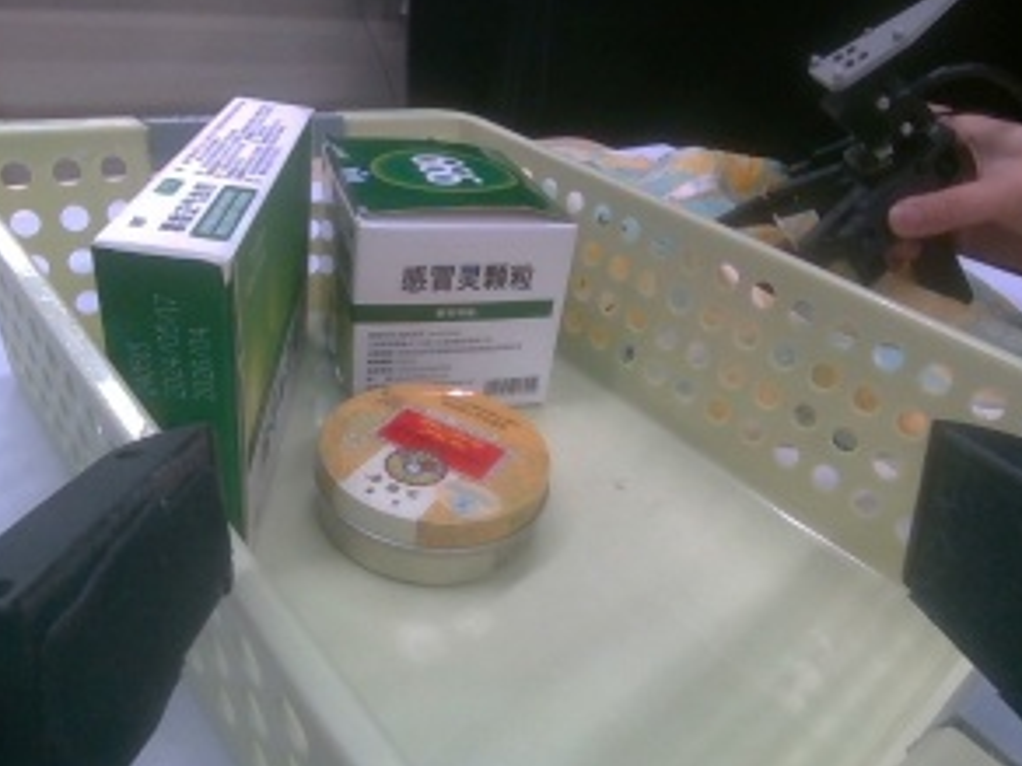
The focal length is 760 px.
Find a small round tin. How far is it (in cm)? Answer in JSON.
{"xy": [435, 456], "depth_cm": 22.5}
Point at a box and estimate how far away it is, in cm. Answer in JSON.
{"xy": [201, 246], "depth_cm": 16.0}
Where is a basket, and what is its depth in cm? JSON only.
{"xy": [691, 673], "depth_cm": 20.4}
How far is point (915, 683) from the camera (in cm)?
21.2
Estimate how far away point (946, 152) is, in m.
0.381
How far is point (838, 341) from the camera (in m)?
0.239
